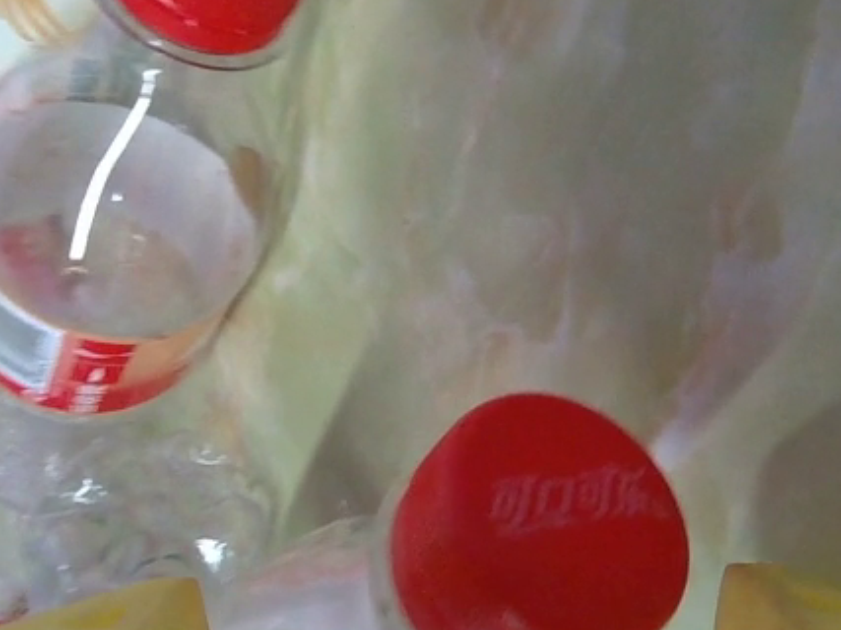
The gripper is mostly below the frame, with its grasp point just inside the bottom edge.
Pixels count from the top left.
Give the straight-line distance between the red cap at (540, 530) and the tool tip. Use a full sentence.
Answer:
The gap between the jaw tips and the red cap at (540, 530) is about 2.7 cm.
